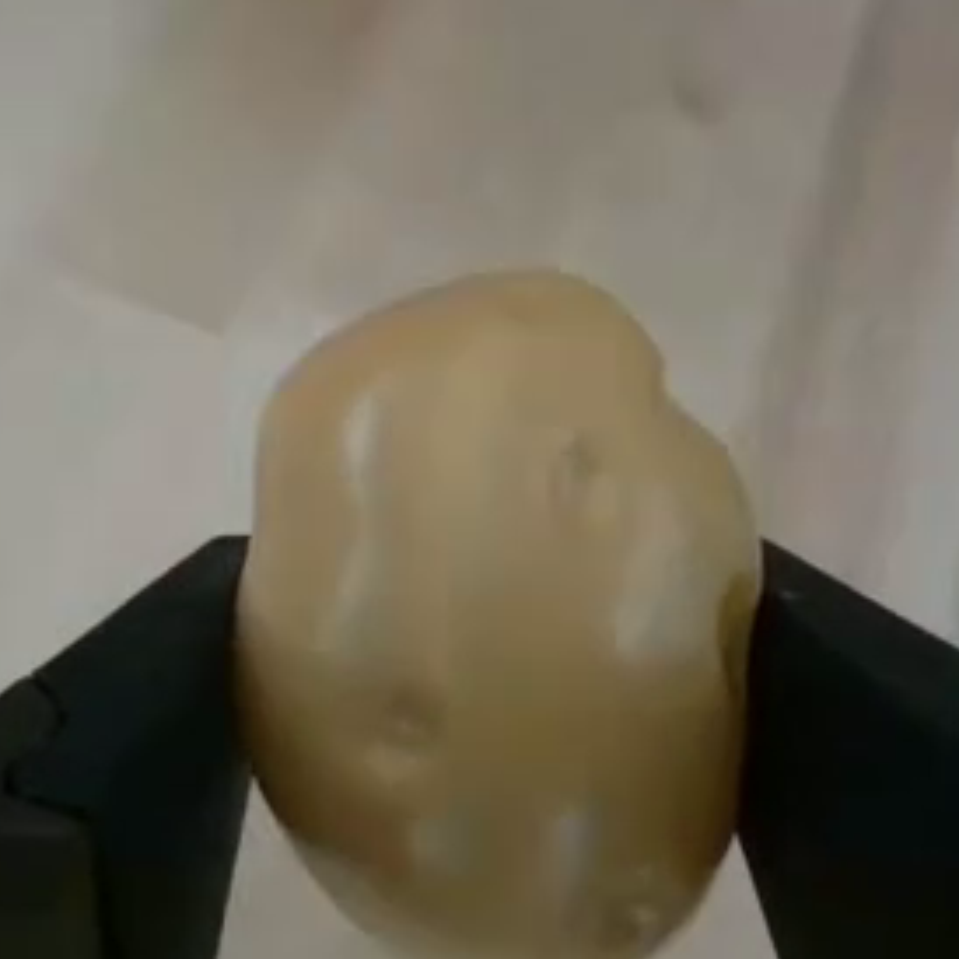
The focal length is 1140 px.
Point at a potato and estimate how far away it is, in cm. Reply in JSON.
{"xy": [502, 575], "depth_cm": 7.3}
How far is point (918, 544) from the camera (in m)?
0.209
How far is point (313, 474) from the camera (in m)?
0.081
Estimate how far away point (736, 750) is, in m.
0.085
